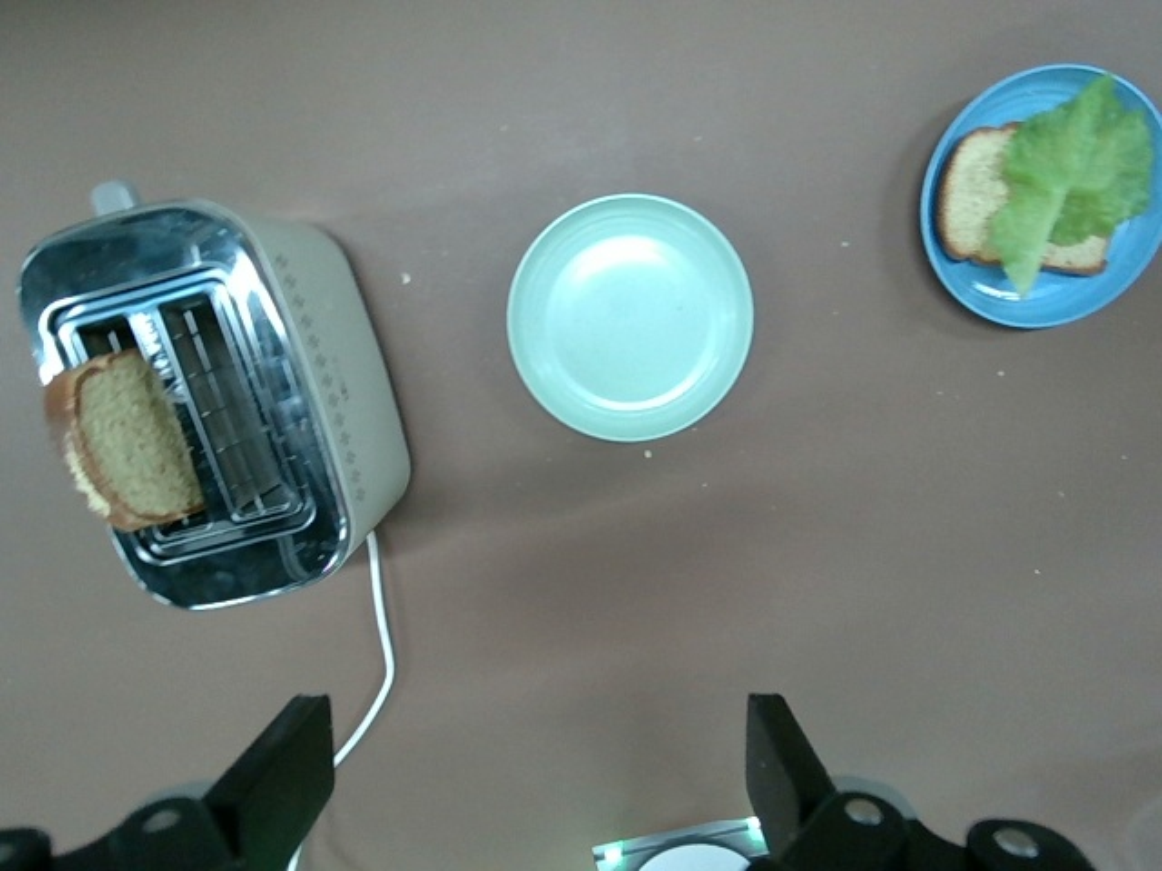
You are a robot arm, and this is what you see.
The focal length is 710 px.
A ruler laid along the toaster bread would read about 102 mm.
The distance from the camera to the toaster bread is 414 mm.
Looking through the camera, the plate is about 580 mm away.
